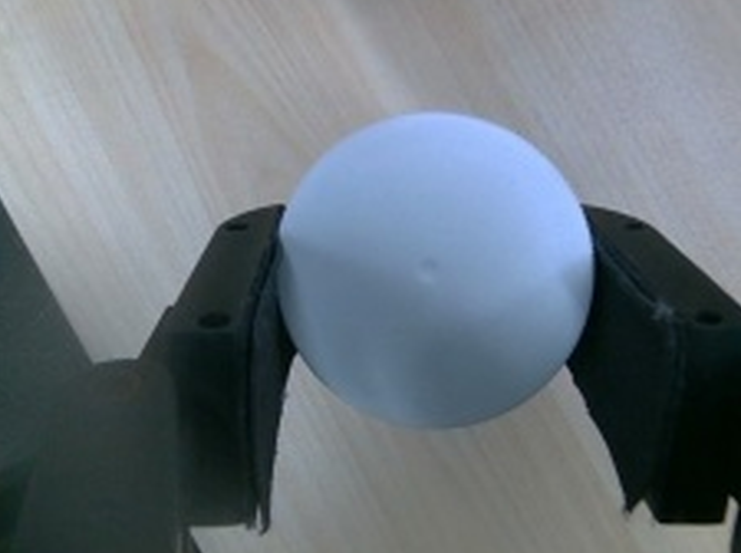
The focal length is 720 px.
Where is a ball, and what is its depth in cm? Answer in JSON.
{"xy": [436, 264], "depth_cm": 8.7}
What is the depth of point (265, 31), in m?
0.189
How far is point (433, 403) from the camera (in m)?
0.088
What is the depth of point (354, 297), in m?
0.089
